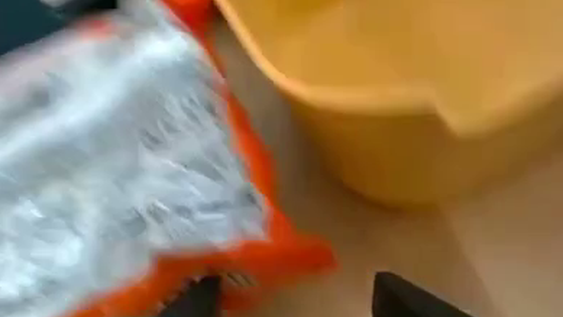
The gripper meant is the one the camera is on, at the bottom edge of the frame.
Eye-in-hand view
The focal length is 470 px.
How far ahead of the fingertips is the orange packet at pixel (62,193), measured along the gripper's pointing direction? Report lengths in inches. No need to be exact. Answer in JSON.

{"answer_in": 1}

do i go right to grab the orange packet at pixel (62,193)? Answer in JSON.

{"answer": false}

